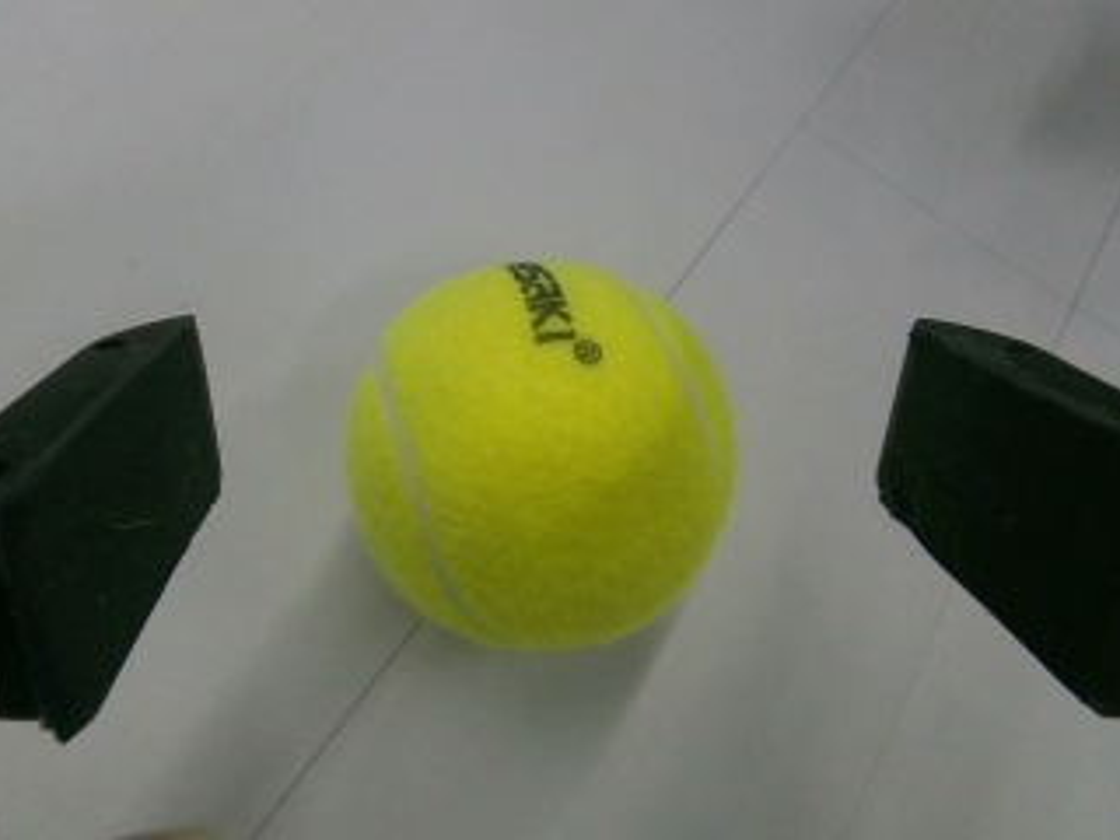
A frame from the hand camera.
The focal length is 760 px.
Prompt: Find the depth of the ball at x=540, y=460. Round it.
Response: approx. 10 cm

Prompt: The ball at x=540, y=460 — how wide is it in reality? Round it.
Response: approx. 6 cm

